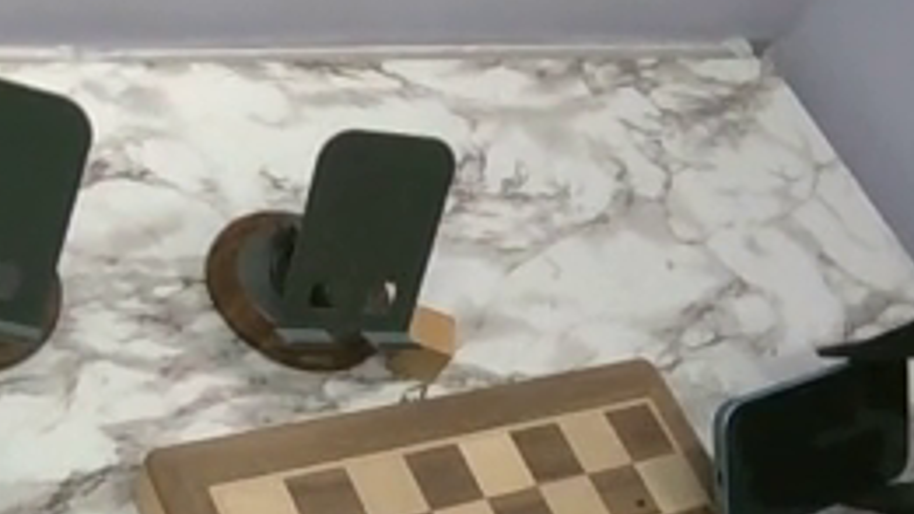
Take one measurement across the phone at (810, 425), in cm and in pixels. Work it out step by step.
Real span ~ 7.8 cm
Edge pixels: (810, 358), (810, 512)
Apparent span = 512 - 358 = 154 px
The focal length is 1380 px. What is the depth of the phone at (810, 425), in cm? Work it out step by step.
Distance = focal length * real span / apparent span = 1380 * 7.8 / 154 = 69.9 cm
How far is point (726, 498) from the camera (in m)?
0.66
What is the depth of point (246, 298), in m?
0.63
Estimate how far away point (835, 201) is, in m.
0.93
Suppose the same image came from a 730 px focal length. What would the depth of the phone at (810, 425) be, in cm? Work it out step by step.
Distance = focal length * real span / apparent span = 730 * 7.8 / 154 = 37.0 cm
